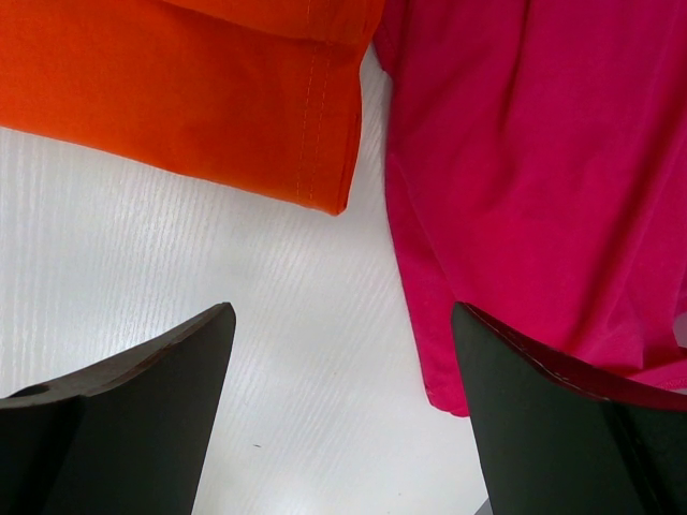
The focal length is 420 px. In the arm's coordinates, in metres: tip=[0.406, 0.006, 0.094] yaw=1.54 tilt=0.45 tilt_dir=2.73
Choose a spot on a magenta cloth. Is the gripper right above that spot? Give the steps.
Magenta cloth: at (538, 150)
Spot straight below the gripper: (315, 226)
Offset right in the image ≈ 0.105 m
Offset up in the image ≈ 0.040 m
Image right, in the arm's axes = (cos(yaw), sin(yaw)) = (cos(1.54), sin(1.54)) = (0.031, 1.000)
Image up, in the arm's axes = (-sin(yaw), cos(yaw)) = (-1.000, 0.031)
Move = offset right × image right + offset up × image up = 0.105 × (0.031, 1.000) + 0.040 × (-1.000, 0.031) = (-0.037, 0.106) m
Goal = tip + move = (0.406, 0.006) + (-0.037, 0.106) = (0.369, 0.112) m
Distance to move = √((-0.037)² + 0.106²) = 0.112 m
Lined up (within 0.02 m)? 0.112 ≥ 0.02, so no
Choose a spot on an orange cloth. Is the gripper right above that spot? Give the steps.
Orange cloth: at (230, 91)
Spot straight below the gripper: (315, 226)
Offset right in the image ≈ -0.034 m
Offset up in the image ≈ 0.069 m
Image right, in the arm's axes = (cos(yaw), sin(yaw)) = (cos(1.54), sin(1.54)) = (0.031, 1.000)
Image up, in the arm's axes = (-sin(yaw), cos(yaw)) = (-1.000, 0.031)
Move = offset right × image right + offset up × image up = -0.034 × (0.031, 1.000) + 0.069 × (-1.000, 0.031) = (-0.070, -0.032) m
Goal = tip + move = (0.406, 0.006) + (-0.070, -0.032) = (0.336, -0.026) m
Distance to move = √((-0.070)² + (-0.032)²) = 0.077 m
Lined up (within 0.02 m)? 0.077 ≥ 0.02, so no
